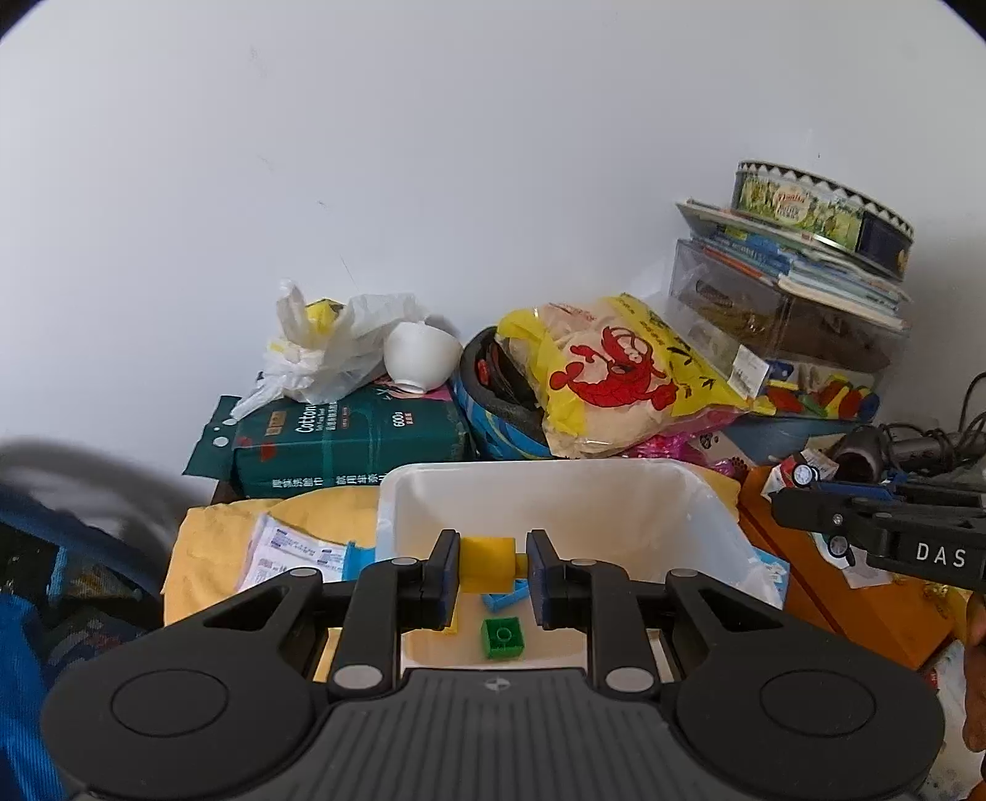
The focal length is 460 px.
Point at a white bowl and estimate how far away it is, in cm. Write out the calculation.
Pixel: (423, 358)
Edge pixels: (383, 359), (459, 357)
Span in pixels = √((459 − 383)² + (359 − 357)²) = 76 px
Physical span ≈ 8.8 cm
Distance from the camera = focal length × physical span / span in pixels = 460 × 8.8 / 76 = 53.3 cm
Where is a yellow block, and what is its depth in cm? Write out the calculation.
Pixel: (490, 564)
Edge pixels: (493, 537), (493, 593)
Span in pixels = 593 − 537 = 56 px
Physical span ≈ 1.7 cm
Distance from the camera = focal length × physical span / span in pixels = 460 × 1.7 / 56 = 14.0 cm
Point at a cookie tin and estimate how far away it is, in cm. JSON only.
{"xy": [820, 210], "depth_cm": 33.7}
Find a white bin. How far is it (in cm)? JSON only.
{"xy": [555, 487], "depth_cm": 36.3}
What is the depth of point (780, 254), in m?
0.37
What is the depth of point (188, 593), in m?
0.33
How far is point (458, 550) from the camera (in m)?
0.13
